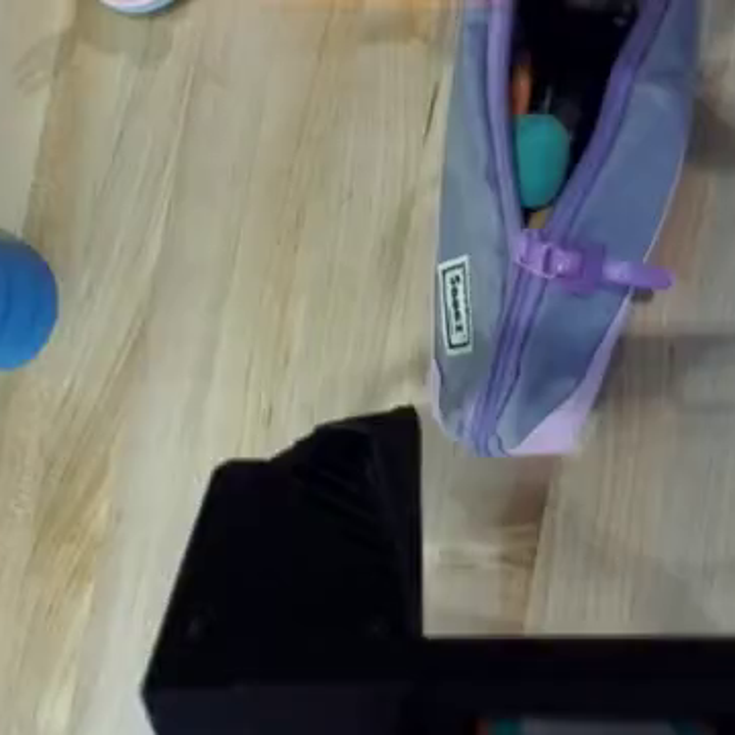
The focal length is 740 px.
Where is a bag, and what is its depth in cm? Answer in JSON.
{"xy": [533, 284], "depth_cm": 25.9}
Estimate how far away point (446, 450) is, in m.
0.362
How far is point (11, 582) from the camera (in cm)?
41.5
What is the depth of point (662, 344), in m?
0.342
